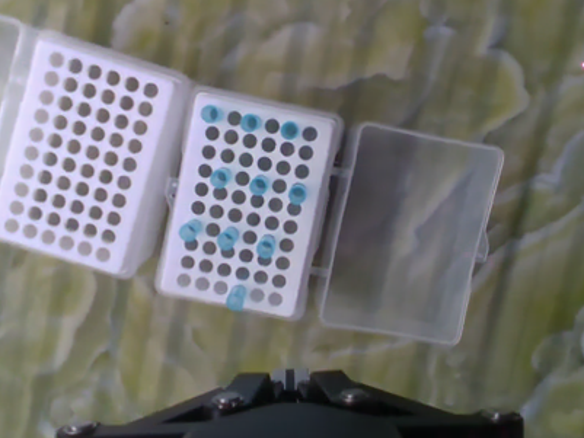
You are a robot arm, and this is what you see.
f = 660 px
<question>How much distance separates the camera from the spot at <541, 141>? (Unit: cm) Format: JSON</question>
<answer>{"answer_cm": 41.1}</answer>
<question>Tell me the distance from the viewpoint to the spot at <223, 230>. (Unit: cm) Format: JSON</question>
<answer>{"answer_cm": 37.0}</answer>
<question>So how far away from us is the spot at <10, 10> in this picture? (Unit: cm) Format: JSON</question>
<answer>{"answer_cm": 40.7}</answer>
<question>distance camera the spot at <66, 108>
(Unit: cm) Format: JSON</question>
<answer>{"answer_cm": 36.3}</answer>
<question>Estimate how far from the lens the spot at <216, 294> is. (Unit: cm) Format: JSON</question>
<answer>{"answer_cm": 37.7}</answer>
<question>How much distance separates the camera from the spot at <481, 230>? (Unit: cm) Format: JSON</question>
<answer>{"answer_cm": 42.0}</answer>
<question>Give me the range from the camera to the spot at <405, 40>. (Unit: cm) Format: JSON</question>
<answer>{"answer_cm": 40.3}</answer>
